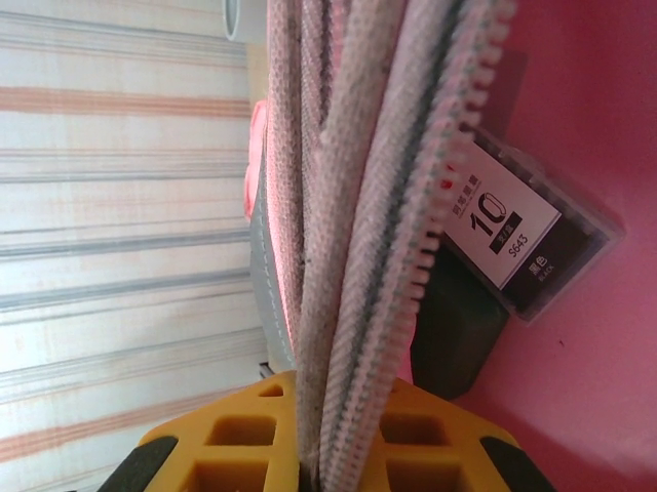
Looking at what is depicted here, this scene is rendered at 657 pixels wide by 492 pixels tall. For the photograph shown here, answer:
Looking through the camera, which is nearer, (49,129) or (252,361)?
(49,129)

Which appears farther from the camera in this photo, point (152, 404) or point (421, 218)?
point (152, 404)

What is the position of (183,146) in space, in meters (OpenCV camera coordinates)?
(-0.250, -0.168, 0.678)

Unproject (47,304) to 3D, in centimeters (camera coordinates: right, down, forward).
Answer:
(-44.0, 9.3, 61.7)

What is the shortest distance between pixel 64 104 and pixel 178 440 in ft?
2.316

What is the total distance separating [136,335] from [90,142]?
1.052ft

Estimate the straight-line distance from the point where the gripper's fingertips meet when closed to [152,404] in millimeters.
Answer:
717

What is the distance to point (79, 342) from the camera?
63.9 cm

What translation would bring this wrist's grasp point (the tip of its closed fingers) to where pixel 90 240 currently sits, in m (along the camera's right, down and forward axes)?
(-0.382, -0.043, 0.540)

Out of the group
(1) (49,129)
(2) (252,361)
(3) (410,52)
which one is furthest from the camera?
(2) (252,361)

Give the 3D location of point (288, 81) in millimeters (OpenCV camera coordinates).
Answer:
(-7, -26, 64)

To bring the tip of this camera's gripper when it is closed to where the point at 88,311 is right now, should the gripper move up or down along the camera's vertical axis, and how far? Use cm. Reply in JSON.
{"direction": "down", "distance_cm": 7.1}

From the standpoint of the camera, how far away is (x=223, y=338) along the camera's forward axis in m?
0.734

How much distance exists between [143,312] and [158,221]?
0.155m

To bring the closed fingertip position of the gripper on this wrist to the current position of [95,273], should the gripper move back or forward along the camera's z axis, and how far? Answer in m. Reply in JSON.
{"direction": "forward", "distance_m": 0.547}

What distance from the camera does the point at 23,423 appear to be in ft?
2.027

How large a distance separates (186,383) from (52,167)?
0.417 meters

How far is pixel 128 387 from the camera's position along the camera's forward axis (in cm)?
67.5

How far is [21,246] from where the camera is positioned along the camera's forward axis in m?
0.596

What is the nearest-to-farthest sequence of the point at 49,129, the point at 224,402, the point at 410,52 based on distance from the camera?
1. the point at 410,52
2. the point at 224,402
3. the point at 49,129

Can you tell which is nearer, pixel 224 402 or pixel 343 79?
pixel 343 79

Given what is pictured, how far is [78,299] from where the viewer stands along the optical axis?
0.634 m

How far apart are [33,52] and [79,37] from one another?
67mm

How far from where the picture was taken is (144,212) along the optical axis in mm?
663

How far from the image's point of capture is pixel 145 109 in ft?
2.131

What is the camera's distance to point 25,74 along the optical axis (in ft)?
1.904
